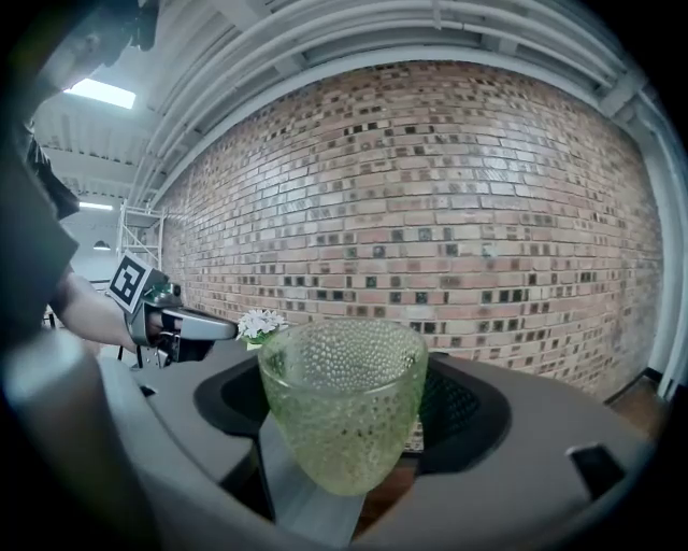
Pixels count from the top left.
<question>Is point (357, 280) in excess of 30 cm from the lens? Yes or no?</question>
<answer>yes</answer>
<question>So how far away from us is point (399, 126) in this picture, in centimetres? Tell me briefly.</question>
<answer>The camera is 57.2 cm from point (399, 126).</answer>
<question>What's the camera's distance to point (239, 158), in centimetres? Tell me briefly.</question>
<answer>Maybe 90.5 cm.</answer>
<question>Distance from camera: which is greater, point (419, 267) or point (254, 306)? Tell me briefly.</question>
<answer>Point (254, 306), by depth.</answer>
<question>What depth would a depth sensor at the camera report for point (338, 226), in centimetres? Tell me briefly.</question>
<answer>The depth is 68.1 cm.</answer>
<question>depth from camera for point (484, 350)
Use centimetres. Tell me briefly.</question>
<answer>49.7 cm.</answer>
<question>I want to know how far point (239, 158) is from point (419, 267). Use centimetres. Tell me briefly.</question>
<answer>It comes to 134.9 cm.</answer>
